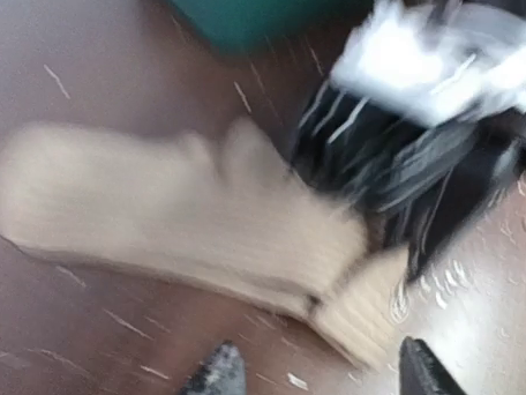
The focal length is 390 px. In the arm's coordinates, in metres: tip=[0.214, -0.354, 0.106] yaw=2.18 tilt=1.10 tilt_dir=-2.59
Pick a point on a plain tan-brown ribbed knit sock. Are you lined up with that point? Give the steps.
Plain tan-brown ribbed knit sock: at (182, 208)
Going straight down, the gripper lands at: (302, 385)
Gap right in the image ≈ -0.072 m
Gap up in the image ≈ 0.093 m
Image right, in the arm's axes = (cos(yaw), sin(yaw)) = (cos(2.18), sin(2.18)) = (-0.572, 0.820)
Image up, in the arm's axes = (-sin(yaw), cos(yaw)) = (-0.820, -0.572)
Move = gap right × image right + gap up × image up = -0.072 × (-0.572, 0.820) + 0.093 × (-0.820, -0.572) = (-0.035, -0.112) m
New position = tip + move = (0.214, -0.354) + (-0.035, -0.112) = (0.179, -0.466) m
Length of the move = √((-0.035)² + (-0.112)²) = 0.117 m
Lined up (within 0.02 m)? 0.117 ≥ 0.02, so no
